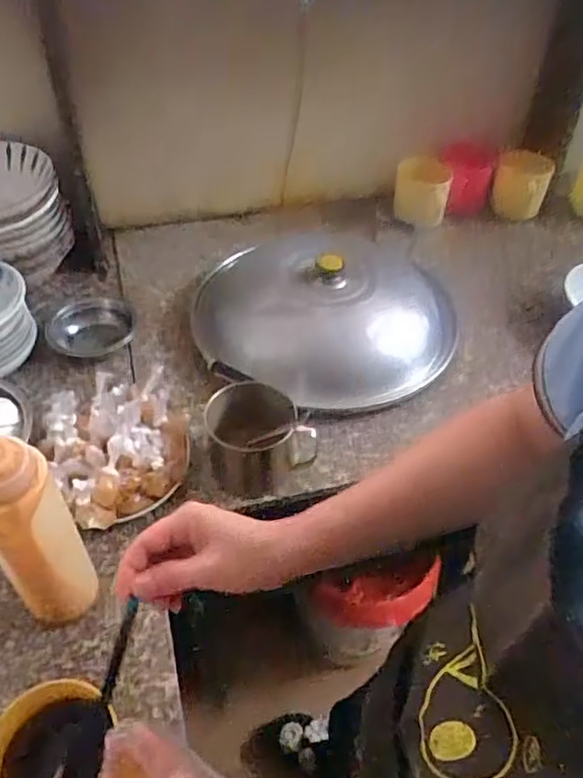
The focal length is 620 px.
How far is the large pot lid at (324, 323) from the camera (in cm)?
91.2
